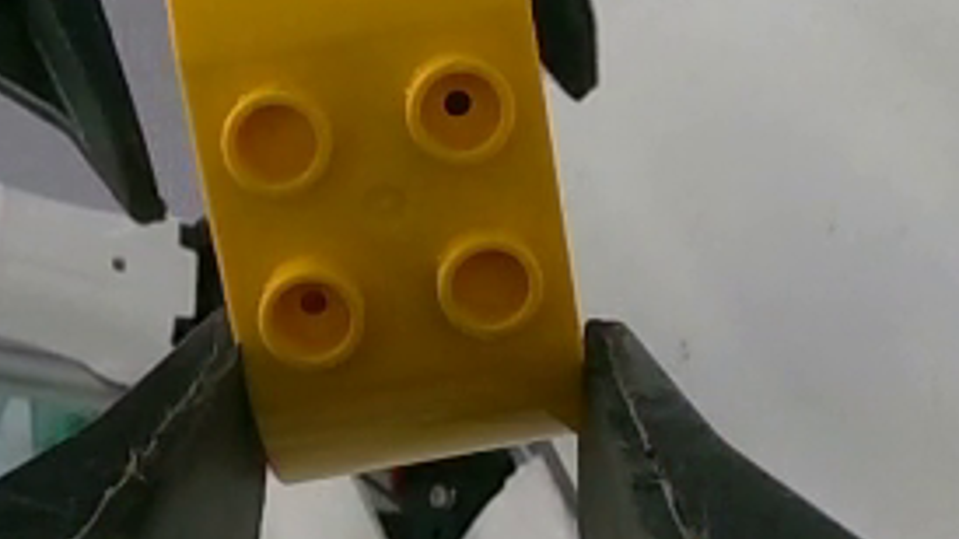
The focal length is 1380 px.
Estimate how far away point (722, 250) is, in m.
0.55
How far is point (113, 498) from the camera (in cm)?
9.1
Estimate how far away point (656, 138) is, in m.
0.60
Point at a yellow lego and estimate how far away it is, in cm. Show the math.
Position in the image: (369, 155)
Opposite edges: (205, 186), (546, 125)
Apparent span = √((546 − 205)² + (186 − 125)²) = 346 px
True span ≈ 3.2 cm
Depth = focal length × true span ÷ apparent span = 1380 × 3.2 ÷ 346 = 12.8 cm
